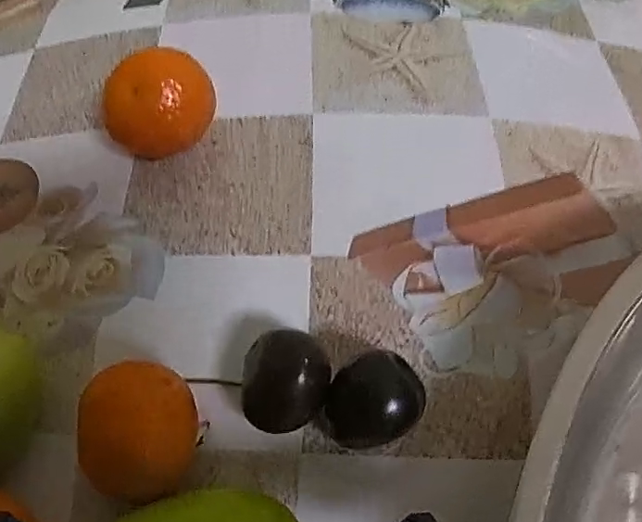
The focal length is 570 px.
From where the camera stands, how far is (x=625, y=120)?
0.210 m

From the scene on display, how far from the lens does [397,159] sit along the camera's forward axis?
19.9 centimetres

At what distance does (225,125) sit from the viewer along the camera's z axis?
0.211 metres

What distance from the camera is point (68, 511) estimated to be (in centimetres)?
14.2

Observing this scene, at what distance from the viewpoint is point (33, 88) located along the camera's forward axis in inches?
9.13

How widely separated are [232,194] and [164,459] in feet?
0.325

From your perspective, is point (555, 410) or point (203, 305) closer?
point (555, 410)

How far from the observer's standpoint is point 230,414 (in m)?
0.157

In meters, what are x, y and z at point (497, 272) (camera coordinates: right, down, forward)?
(0.057, 0.002, 0.176)

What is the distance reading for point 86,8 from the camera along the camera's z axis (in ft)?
0.854

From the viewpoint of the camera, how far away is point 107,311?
0.572 feet

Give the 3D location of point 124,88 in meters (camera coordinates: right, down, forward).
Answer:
(-0.063, -0.061, 0.180)

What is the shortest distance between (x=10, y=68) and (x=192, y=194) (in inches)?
5.39

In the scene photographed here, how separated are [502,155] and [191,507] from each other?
0.158 meters

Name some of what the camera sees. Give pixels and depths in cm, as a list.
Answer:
- bench (393, 123): 20.7 cm
- loose fruits (134, 464): 12.3 cm

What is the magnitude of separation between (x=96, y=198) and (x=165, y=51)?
6.0 cm

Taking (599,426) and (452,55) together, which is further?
(452,55)

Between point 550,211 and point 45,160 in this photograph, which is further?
point 45,160
